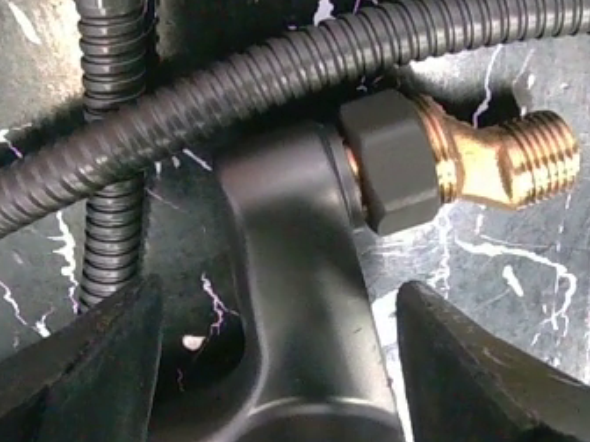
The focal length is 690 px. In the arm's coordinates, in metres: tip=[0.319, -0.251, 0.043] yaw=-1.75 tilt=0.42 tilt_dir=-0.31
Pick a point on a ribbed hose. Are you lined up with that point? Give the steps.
Ribbed hose: at (348, 48)
Where the gripper would land: (278, 291)
Gap right in the image ≈ 0.014 m
Gap up in the image ≈ 0.049 m
Image right, in the arm's axes = (cos(yaw), sin(yaw)) = (cos(-1.75), sin(-1.75)) = (-0.178, -0.984)
Image up, in the arm's axes = (-sin(yaw), cos(yaw)) = (0.984, -0.178)
Move = gap right * image right + gap up * image up = 0.014 * (-0.178, -0.984) + 0.049 * (0.984, -0.178) = (0.046, -0.022) m
New position = tip + move = (0.319, -0.251) + (0.046, -0.022) = (0.365, -0.273) m
Distance to move = sqrt(0.046^2 + (-0.022)^2) = 0.051 m
Lined up (within 0.02 m)? 0.051 >= 0.02, so no
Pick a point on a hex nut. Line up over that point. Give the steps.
Hex nut: at (380, 125)
Where the gripper would land: (278, 291)
Gap right in the image ≈ 0.021 m
Gap up in the image ≈ 0.035 m
Image right, in the arm's axes = (cos(yaw), sin(yaw)) = (cos(-1.75), sin(-1.75)) = (-0.178, -0.984)
Image up, in the arm's axes = (-sin(yaw), cos(yaw)) = (0.984, -0.178)
Move = gap right * image right + gap up * image up = 0.021 * (-0.178, -0.984) + 0.035 * (0.984, -0.178) = (0.031, -0.027) m
New position = tip + move = (0.319, -0.251) + (0.031, -0.027) = (0.350, -0.278) m
Distance to move = sqrt(0.031^2 + (-0.027)^2) = 0.041 m
Lined up already (within 0.02 m)? 0.041 >= 0.02, so no
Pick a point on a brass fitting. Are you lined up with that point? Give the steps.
Brass fitting: at (517, 162)
Where the gripper would land: (278, 291)
Gap right in the image ≈ 0.052 m
Gap up in the image ≈ 0.026 m
Image right, in the arm's axes = (cos(yaw), sin(yaw)) = (cos(-1.75), sin(-1.75)) = (-0.178, -0.984)
Image up, in the arm's axes = (-sin(yaw), cos(yaw)) = (0.984, -0.178)
Move = gap right * image right + gap up * image up = 0.052 * (-0.178, -0.984) + 0.026 * (0.984, -0.178) = (0.016, -0.056) m
New position = tip + move = (0.319, -0.251) + (0.016, -0.056) = (0.335, -0.307) m
Distance to move = sqrt(0.016^2 + (-0.056)^2) = 0.058 m
Lined up (within 0.02 m)? 0.058 >= 0.02, so no
